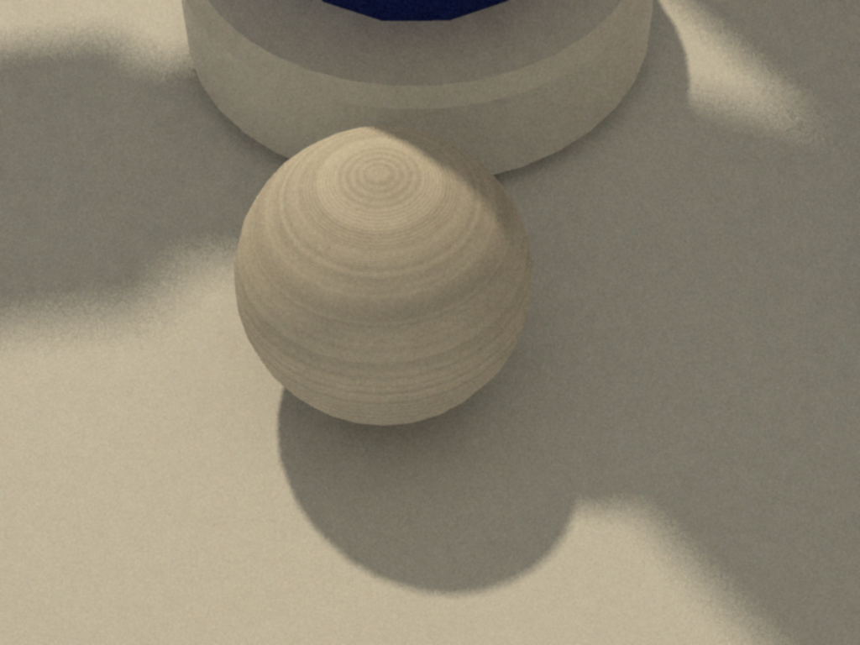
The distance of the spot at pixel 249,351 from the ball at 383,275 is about 7.3 cm.
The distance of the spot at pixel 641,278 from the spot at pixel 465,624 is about 10.6 cm.
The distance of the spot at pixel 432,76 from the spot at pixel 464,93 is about 0.9 cm.
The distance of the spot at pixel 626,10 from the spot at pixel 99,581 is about 19.4 cm.
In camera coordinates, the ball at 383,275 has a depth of 35.9 cm.
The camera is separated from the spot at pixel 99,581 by 38.3 cm.
